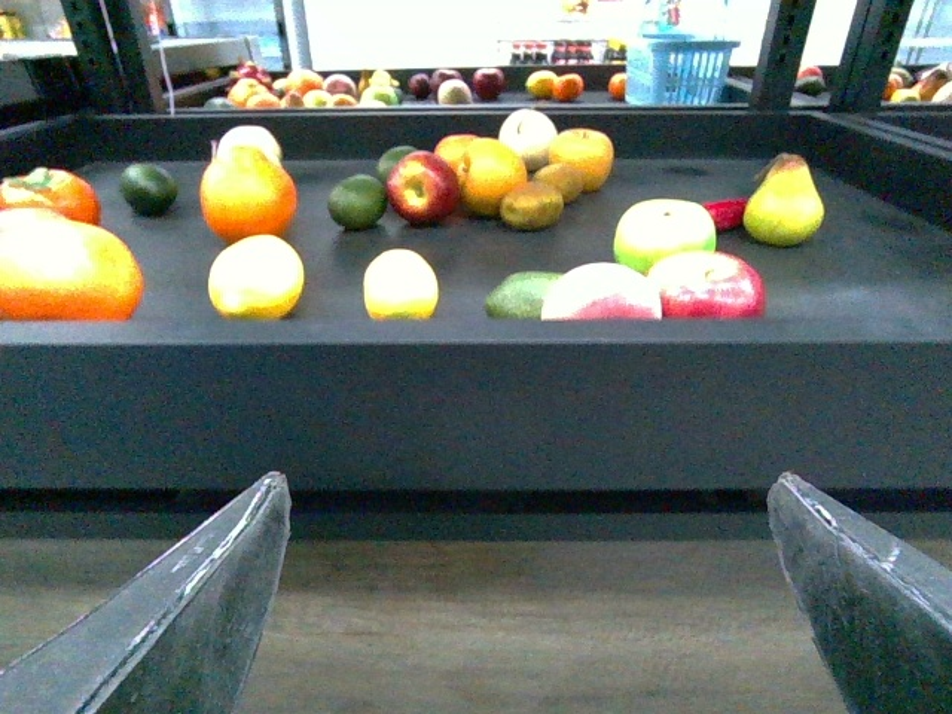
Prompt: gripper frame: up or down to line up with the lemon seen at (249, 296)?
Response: down

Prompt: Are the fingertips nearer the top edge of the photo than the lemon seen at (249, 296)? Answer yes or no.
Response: no

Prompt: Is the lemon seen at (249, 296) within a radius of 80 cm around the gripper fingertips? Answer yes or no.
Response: yes

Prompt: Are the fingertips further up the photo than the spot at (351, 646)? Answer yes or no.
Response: yes

